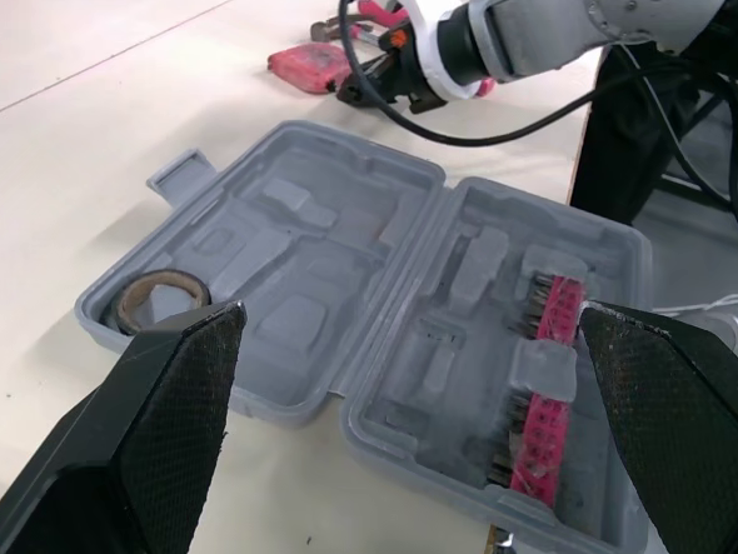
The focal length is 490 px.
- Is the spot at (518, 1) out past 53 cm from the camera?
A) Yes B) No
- B
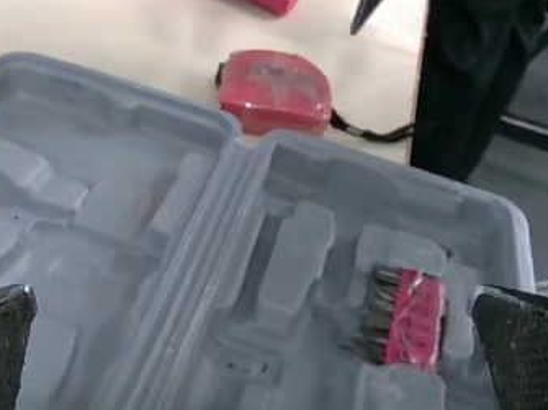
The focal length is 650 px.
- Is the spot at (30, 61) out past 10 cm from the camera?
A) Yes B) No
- A
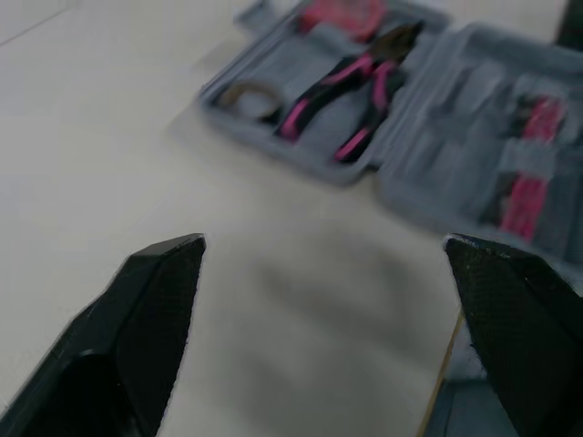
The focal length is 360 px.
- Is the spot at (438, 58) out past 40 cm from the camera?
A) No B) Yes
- A
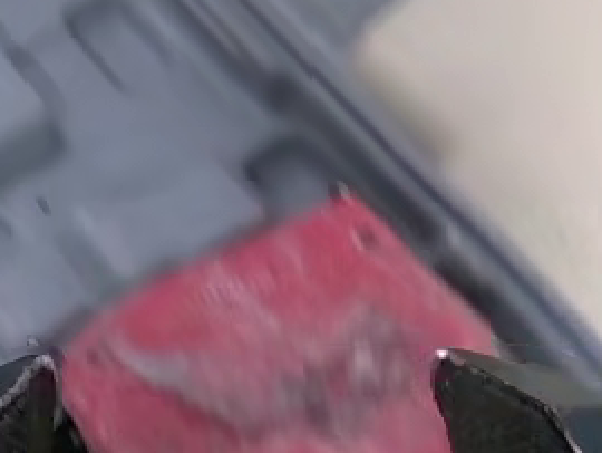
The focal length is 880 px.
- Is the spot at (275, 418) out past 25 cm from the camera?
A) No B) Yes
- A
